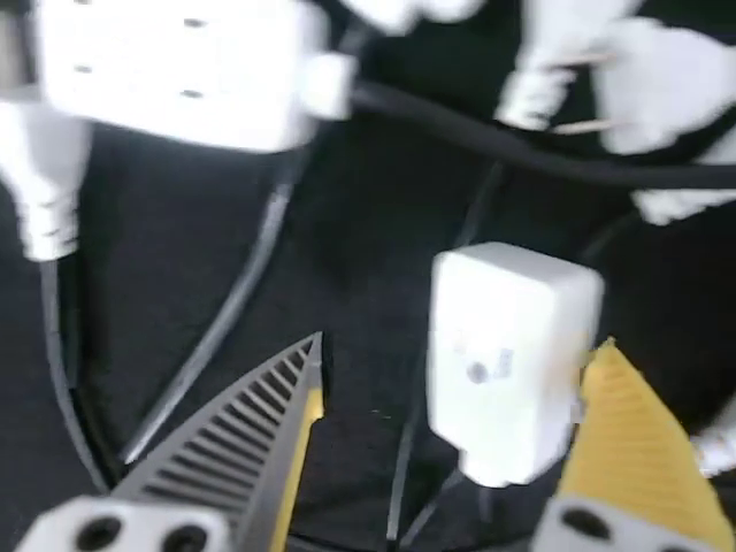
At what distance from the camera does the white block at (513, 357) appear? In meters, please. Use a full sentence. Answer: Relative to the camera, the white block at (513, 357) sits at a depth of 0.110m.
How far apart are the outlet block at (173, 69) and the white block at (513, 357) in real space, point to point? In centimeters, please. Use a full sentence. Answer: From the outlet block at (173, 69) to the white block at (513, 357) it is 8.8cm.
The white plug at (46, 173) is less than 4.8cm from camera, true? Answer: No.
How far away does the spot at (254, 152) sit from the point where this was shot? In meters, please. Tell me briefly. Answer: The camera is separated from the spot at (254, 152) by 0.120m.
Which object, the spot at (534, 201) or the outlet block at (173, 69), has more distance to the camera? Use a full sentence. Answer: Checking the spot at (534, 201) against the outlet block at (173, 69), the farther from the camera turns out to be the spot at (534, 201).
